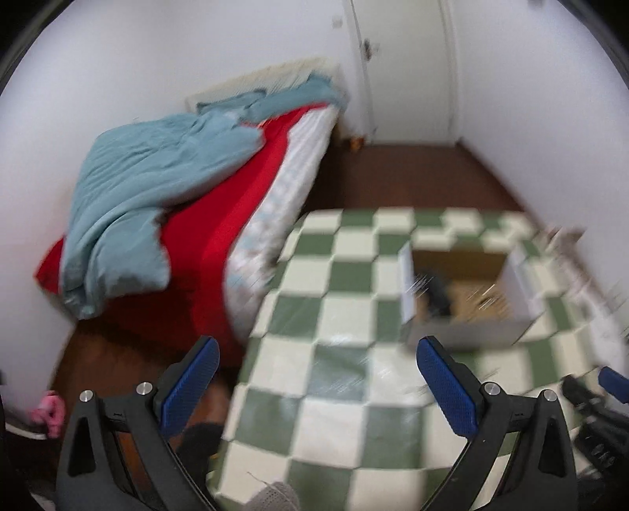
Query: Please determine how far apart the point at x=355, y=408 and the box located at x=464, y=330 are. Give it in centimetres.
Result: I get 14.8 centimetres.
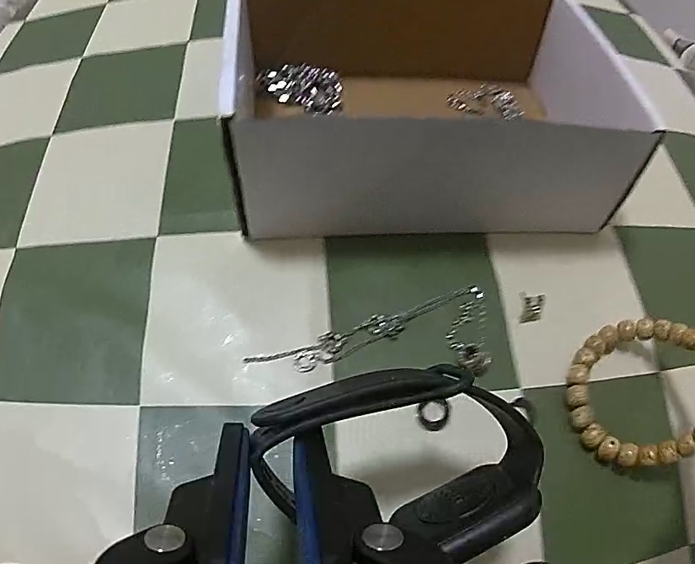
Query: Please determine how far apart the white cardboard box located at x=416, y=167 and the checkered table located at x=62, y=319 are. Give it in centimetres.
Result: I get 15.3 centimetres.
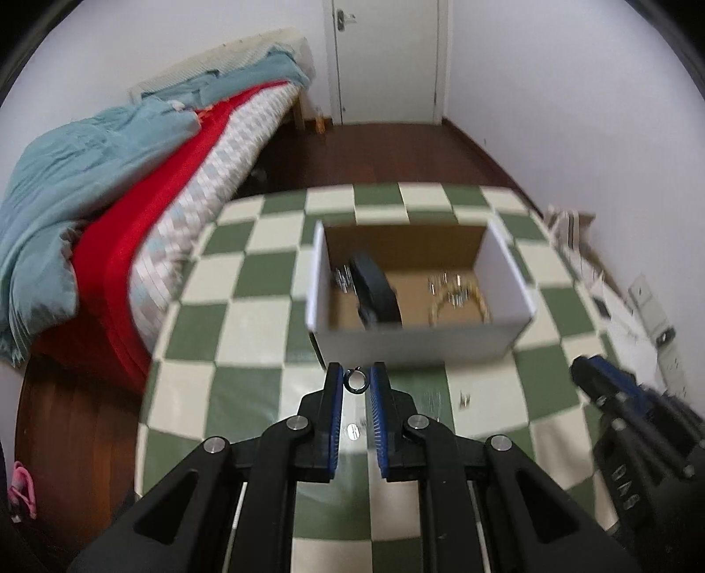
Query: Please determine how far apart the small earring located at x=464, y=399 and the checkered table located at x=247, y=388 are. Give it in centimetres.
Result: I get 19.1 centimetres.
